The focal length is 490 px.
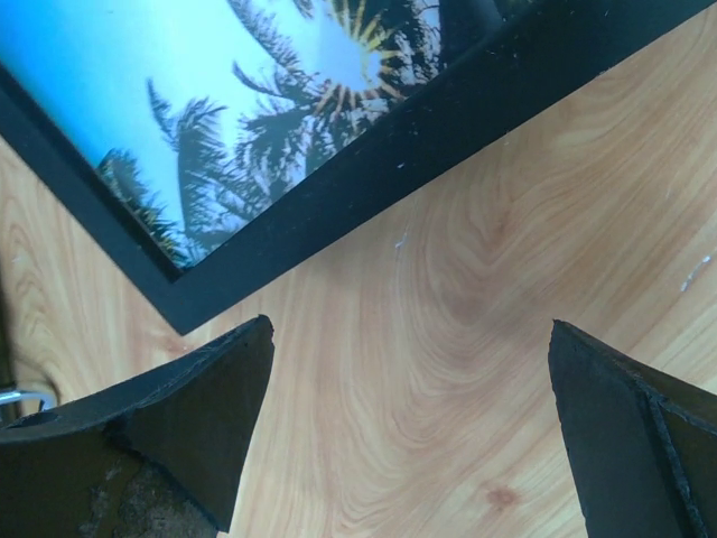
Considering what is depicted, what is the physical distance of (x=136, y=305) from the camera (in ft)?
0.818

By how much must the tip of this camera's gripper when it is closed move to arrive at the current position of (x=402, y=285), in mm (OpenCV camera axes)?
(0, -13, 23)

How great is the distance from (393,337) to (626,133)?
10.7 centimetres

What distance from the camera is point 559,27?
10.5cm

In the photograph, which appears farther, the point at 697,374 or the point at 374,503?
the point at 374,503

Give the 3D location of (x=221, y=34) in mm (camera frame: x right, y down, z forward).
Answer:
(-38, -67, 142)

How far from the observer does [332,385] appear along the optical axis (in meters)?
0.215

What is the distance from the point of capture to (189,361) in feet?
0.360

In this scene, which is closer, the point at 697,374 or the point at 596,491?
the point at 596,491

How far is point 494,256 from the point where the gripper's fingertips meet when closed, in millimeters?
36

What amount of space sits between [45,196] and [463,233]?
0.196 meters

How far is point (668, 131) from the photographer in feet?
0.365

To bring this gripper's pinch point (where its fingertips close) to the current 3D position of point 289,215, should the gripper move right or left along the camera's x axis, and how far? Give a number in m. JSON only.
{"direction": "left", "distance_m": 0.037}

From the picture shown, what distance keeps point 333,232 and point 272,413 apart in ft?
0.423

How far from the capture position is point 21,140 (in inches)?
7.53

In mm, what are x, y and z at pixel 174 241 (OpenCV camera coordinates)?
(-69, -10, 192)

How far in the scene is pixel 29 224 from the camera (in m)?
0.254

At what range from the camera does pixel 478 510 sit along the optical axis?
0.216 meters

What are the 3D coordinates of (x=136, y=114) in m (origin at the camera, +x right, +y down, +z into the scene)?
(-0.074, -0.051, 0.171)

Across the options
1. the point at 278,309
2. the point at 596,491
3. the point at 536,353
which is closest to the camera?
the point at 596,491

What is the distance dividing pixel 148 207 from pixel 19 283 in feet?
0.488

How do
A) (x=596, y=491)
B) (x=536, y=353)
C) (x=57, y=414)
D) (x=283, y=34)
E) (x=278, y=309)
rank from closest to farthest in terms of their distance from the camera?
1. (x=57, y=414)
2. (x=596, y=491)
3. (x=283, y=34)
4. (x=536, y=353)
5. (x=278, y=309)

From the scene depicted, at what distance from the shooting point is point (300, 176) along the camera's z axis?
0.500 feet

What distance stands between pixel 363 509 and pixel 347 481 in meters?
0.021

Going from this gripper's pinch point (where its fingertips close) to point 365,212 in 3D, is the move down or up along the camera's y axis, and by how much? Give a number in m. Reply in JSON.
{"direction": "up", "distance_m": 0.036}

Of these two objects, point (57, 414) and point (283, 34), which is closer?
point (57, 414)
